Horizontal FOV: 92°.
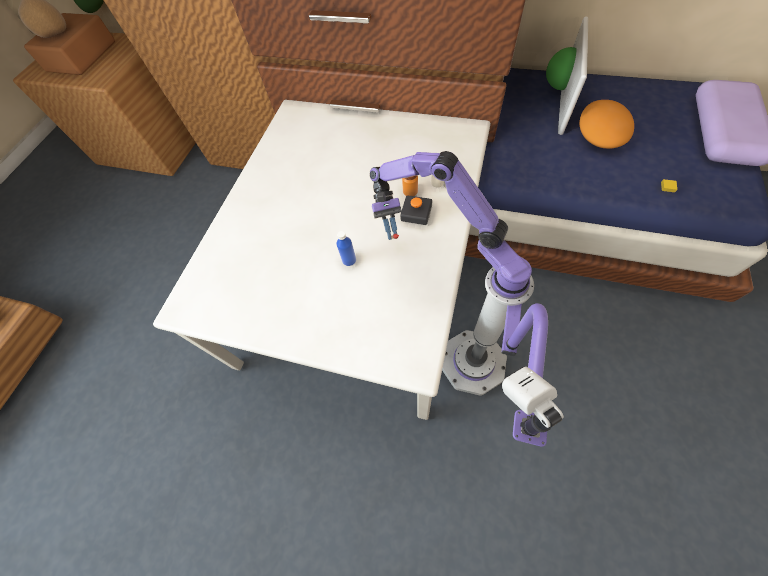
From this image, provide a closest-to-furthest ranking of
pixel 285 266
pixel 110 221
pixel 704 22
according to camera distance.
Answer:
1. pixel 285 266
2. pixel 704 22
3. pixel 110 221

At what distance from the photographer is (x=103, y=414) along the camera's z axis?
2.194m

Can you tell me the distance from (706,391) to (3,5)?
5797 millimetres

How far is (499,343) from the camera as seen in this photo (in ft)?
7.227

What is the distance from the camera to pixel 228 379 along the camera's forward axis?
7.327ft

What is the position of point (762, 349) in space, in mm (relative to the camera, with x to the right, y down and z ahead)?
(2123, 345, 2065)

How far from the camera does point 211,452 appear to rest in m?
2.044

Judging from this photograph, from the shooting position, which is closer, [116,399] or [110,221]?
[116,399]

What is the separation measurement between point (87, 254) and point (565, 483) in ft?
11.509

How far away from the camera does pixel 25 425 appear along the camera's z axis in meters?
2.201

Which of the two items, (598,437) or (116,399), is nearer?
(598,437)

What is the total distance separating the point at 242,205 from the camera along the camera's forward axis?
188.0cm

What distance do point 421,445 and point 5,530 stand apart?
224.2 cm

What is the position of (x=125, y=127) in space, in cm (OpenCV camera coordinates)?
(-188.7, -117.2, 268.8)

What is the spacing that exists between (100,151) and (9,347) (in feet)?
5.651

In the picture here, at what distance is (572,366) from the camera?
2.105 metres

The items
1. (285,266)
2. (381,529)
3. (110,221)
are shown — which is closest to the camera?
(285,266)

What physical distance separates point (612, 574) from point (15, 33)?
5.660 meters

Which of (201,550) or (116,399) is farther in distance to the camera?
(116,399)

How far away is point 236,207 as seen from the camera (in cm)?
187.7

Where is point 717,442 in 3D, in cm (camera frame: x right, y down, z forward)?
(169.4, 78.5, 187.0)

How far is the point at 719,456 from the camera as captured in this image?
1.841m

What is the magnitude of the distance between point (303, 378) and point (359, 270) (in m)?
0.912
